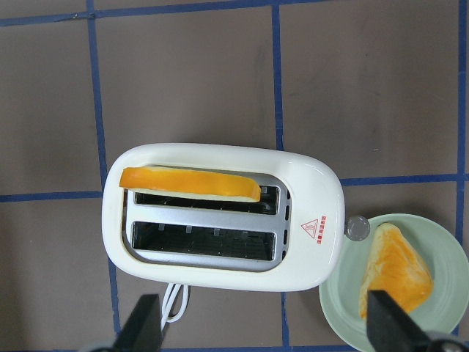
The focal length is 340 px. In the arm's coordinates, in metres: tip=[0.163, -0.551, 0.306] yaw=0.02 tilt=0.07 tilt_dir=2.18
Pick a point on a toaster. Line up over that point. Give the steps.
Toaster: pixel (277, 242)
Where the gripper would land: (256, 231)
Error right in the picture ≈ 0.019 m
Error up in the picture ≈ -0.010 m
Picture right, in the arm's axes = (cos(yaw), sin(yaw)) = (cos(0.02), sin(0.02)) = (1.000, 0.020)
Picture up, in the arm's axes = (-sin(yaw), cos(yaw)) = (-0.020, 1.000)
Move = error right × picture right + error up × picture up = 0.019 × (1.000, 0.020) + (-0.010) × (-0.020, 1.000) = (0.019, -0.010) m
New position = tip + move = (0.163, -0.551) + (0.019, -0.010) = (0.182, -0.561) m
Distance to move = √(0.019² + (-0.010)²) = 0.021 m
Lined up before the move (within 0.02 m)? 0.021 ≥ 0.02, so no
